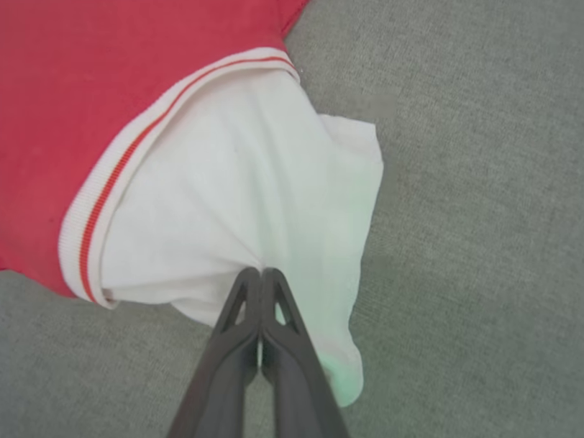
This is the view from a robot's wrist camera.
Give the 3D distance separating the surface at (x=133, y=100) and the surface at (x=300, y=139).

9.8 centimeters

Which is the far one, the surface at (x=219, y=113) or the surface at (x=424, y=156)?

the surface at (x=424, y=156)

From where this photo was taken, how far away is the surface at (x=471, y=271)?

17.4 centimeters

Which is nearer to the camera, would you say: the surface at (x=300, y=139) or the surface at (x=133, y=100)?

the surface at (x=300, y=139)

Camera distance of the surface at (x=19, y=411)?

15.8 centimeters

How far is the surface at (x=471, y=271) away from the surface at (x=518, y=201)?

4.4 centimeters

